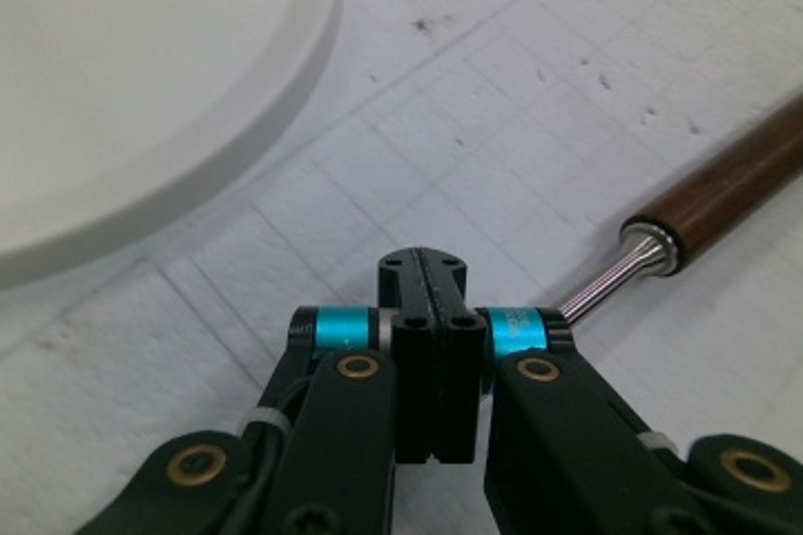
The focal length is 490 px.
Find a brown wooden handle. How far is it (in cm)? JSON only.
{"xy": [697, 210], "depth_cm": 12.2}
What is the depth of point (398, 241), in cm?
12.1
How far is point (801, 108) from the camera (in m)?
0.14
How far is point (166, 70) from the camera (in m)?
0.12
